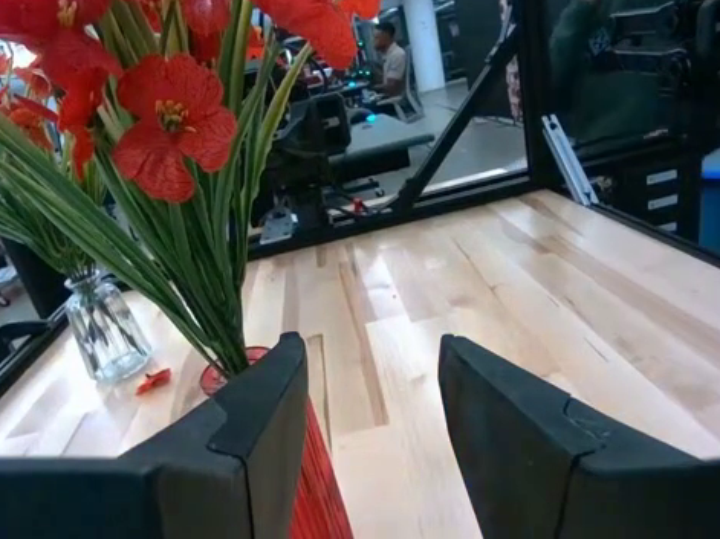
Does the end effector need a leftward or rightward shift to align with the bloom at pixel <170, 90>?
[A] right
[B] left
[B] left
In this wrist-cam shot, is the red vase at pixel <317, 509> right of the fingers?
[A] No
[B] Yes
[A] No
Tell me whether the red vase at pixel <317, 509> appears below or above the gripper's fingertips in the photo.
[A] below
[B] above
[A] below
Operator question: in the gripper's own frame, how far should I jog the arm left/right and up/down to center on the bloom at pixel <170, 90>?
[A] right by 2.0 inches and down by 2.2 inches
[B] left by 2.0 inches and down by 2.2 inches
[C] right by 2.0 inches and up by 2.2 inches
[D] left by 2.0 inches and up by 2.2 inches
[D] left by 2.0 inches and up by 2.2 inches
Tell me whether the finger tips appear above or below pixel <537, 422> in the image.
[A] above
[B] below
[A] above
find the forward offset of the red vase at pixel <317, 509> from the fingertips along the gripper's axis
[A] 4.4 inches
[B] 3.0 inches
[B] 3.0 inches
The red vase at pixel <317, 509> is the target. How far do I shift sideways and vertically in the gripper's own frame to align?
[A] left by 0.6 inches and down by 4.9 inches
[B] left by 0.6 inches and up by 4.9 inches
[A] left by 0.6 inches and down by 4.9 inches
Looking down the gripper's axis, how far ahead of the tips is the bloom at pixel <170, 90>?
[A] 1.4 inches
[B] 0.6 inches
[A] 1.4 inches
